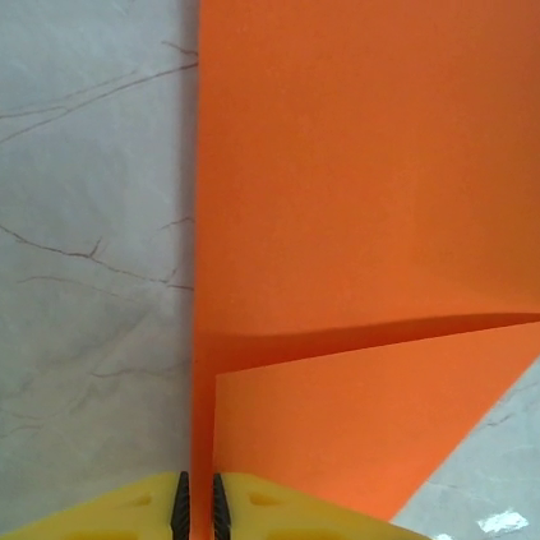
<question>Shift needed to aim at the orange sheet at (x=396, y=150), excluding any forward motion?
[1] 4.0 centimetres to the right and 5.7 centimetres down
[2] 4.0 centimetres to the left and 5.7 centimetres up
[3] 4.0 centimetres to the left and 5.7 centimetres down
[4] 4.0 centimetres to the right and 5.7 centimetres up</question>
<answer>[4]</answer>
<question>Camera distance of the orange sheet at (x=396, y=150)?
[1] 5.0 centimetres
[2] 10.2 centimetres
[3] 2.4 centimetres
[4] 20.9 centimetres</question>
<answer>[2]</answer>
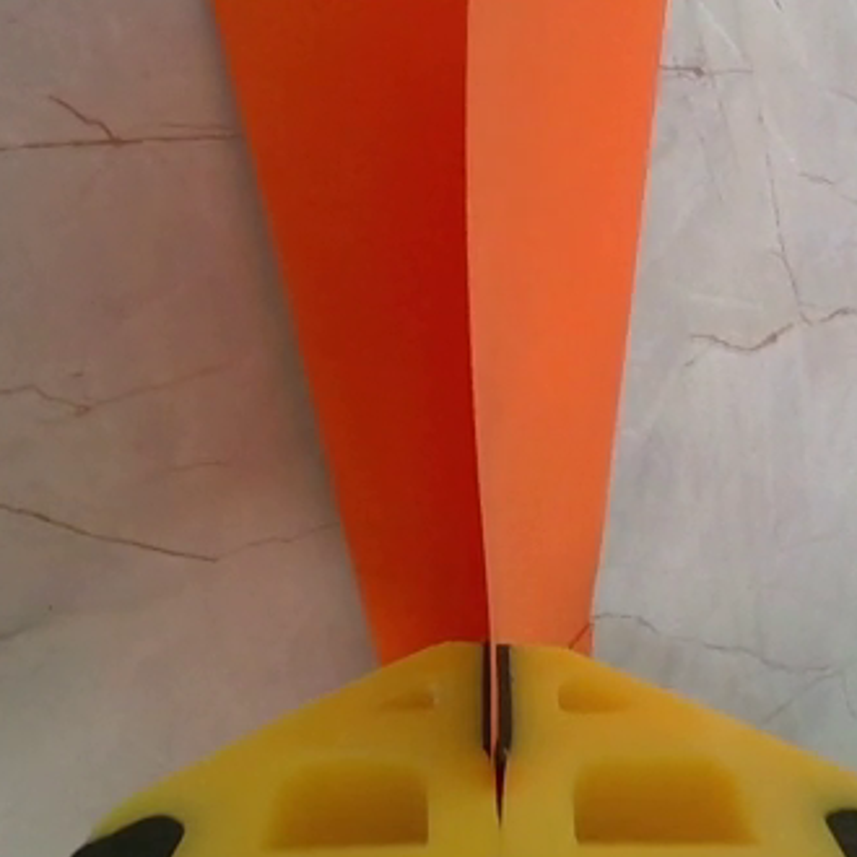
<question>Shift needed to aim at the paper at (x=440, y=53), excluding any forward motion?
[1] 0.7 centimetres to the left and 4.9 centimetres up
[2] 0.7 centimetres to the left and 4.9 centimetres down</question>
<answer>[1]</answer>
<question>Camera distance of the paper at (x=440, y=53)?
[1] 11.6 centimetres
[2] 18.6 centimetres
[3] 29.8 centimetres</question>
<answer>[1]</answer>
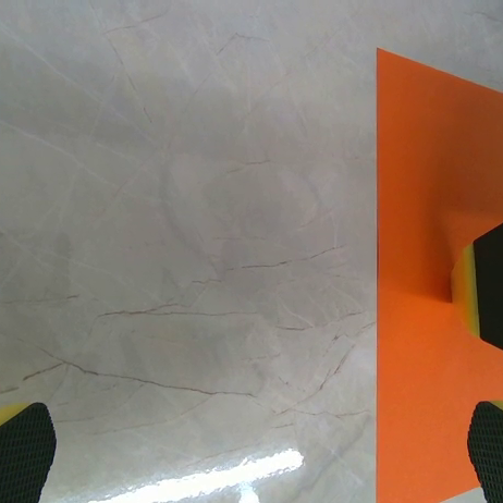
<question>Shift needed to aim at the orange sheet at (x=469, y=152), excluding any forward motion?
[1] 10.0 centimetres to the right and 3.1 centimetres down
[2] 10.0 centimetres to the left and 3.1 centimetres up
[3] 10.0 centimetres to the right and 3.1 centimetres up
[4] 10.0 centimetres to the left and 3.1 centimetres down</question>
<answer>[3]</answer>
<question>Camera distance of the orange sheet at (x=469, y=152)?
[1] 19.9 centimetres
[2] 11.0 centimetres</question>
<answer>[1]</answer>
